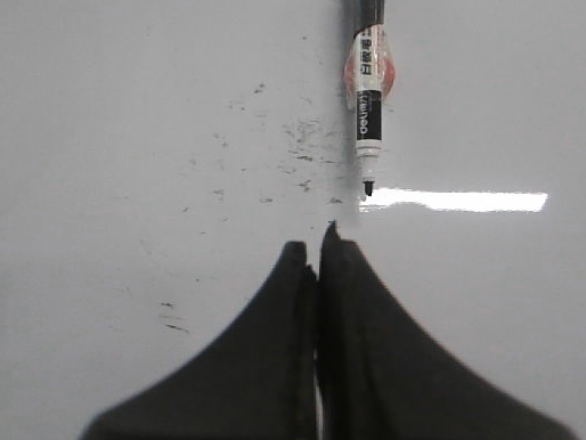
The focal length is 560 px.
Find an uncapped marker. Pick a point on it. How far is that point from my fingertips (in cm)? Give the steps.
Where the fingertips would meet: pixel (321, 315), depth ≈ 11.6 cm
Uncapped marker: pixel (368, 76), depth ≈ 31.3 cm
Forward = object depth − fingertip depth = 31.3 − 11.6 = 19.7 cm
Right of the fingertips ≈ 2.6 cm
Down from the fingertips ≈ -7.7 cm
Straight-line distance = √(forward² + right² + down²) = √(19.7² + 2.6² + (-7.7)²) = 21.3 cm
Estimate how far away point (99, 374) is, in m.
0.315
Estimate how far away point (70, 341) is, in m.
0.317
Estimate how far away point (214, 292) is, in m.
0.321
